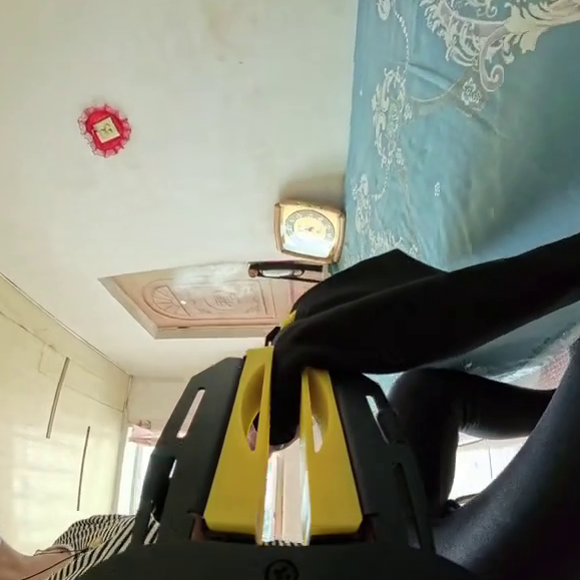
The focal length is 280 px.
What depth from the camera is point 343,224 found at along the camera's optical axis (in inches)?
42.01

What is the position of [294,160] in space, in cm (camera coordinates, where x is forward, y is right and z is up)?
(95.8, 1.6, 45.6)

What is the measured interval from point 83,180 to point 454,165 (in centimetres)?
126.2

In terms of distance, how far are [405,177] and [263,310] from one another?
1.500 m

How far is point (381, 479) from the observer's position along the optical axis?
0.192ft

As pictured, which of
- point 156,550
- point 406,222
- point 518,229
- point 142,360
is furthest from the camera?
point 142,360

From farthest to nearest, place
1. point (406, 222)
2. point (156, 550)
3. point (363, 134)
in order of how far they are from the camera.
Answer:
1. point (363, 134)
2. point (406, 222)
3. point (156, 550)

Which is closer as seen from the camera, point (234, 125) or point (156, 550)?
point (156, 550)

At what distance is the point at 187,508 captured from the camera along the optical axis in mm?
49

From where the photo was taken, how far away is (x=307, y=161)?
3.147ft

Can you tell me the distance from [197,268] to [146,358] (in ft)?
4.684

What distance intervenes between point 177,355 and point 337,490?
8.332ft

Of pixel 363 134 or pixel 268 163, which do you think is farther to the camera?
pixel 268 163

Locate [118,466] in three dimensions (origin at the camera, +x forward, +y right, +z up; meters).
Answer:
(2.227, -1.857, -1.766)

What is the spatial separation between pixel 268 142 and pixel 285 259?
597 millimetres

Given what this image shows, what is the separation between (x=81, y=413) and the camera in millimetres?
1945

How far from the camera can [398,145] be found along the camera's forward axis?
461mm

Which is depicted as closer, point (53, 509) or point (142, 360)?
point (53, 509)

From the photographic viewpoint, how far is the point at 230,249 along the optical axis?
1.334 metres

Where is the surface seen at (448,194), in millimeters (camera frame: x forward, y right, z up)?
(300, 183, 120)

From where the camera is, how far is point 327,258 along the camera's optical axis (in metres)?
1.236

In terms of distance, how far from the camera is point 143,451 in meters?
2.463

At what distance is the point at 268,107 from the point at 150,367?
2588 mm
